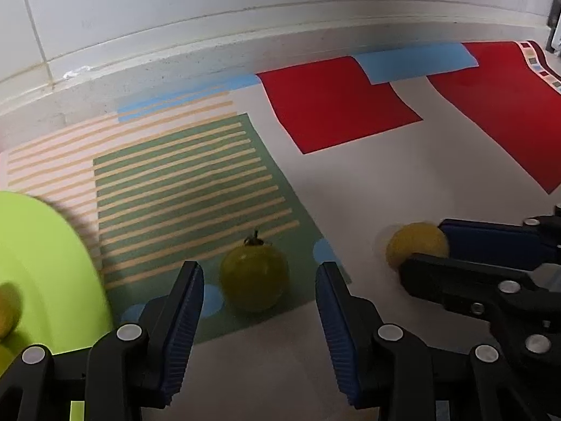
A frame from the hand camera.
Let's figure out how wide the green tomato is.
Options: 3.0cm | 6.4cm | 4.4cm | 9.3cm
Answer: 3.0cm
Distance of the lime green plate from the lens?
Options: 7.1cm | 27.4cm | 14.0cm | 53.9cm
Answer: 14.0cm
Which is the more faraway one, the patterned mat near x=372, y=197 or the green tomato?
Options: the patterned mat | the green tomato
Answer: the patterned mat
